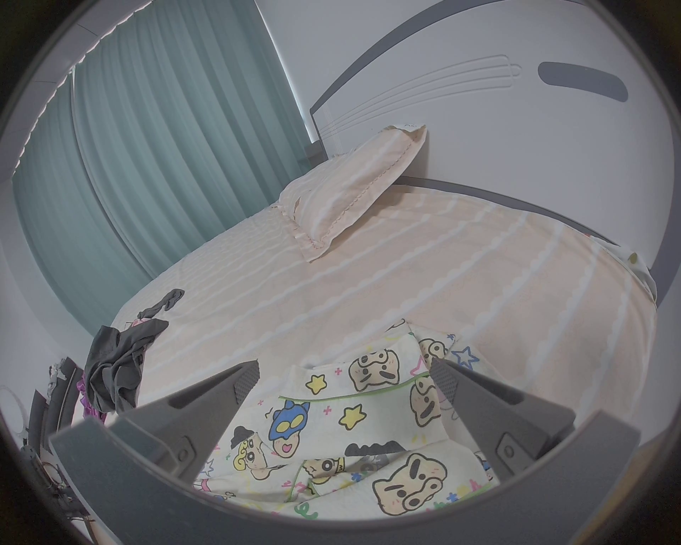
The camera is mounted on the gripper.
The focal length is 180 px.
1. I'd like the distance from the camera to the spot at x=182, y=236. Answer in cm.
118.5 centimetres
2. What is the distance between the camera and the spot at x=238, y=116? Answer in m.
0.962 metres
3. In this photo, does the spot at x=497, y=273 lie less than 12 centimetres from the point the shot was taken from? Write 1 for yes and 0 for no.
0
